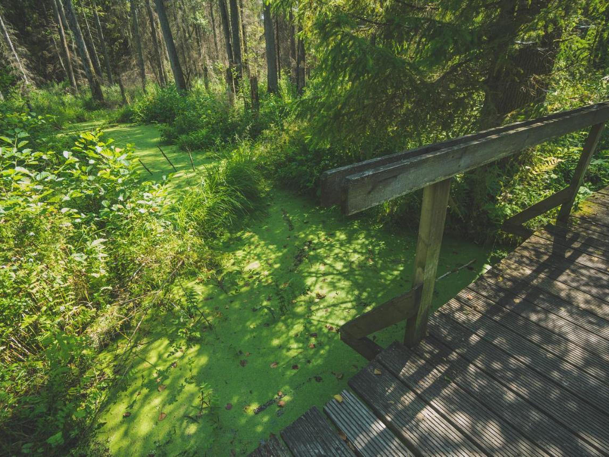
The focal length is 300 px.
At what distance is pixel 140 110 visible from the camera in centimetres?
1244

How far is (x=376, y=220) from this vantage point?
4600mm

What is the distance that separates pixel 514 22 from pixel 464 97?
73 cm

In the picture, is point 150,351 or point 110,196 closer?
point 150,351

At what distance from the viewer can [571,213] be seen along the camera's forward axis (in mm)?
3433

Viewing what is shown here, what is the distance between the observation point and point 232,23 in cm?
943

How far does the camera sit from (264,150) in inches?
263

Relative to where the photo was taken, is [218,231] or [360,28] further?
[218,231]

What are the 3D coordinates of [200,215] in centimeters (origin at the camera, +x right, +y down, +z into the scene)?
(-151, -19, 442)

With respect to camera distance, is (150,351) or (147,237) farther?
(147,237)

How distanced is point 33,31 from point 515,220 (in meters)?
32.5

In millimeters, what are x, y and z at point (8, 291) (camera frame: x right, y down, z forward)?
(-2308, 490, 2432)

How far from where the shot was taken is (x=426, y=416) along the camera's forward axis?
5.19ft

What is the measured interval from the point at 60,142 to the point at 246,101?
551 centimetres

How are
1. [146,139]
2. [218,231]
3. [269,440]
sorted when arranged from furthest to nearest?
[146,139]
[218,231]
[269,440]

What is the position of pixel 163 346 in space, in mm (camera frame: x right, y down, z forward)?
(-1302, 1092, 2831)

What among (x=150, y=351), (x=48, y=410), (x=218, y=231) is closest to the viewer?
(x=48, y=410)

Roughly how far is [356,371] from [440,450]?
1.00 m

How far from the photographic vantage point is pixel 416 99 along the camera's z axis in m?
3.14

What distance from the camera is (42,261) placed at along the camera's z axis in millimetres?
2839

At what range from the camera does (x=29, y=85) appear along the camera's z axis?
15200 millimetres

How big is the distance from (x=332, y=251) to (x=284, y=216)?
1.34 m

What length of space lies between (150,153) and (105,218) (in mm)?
5331
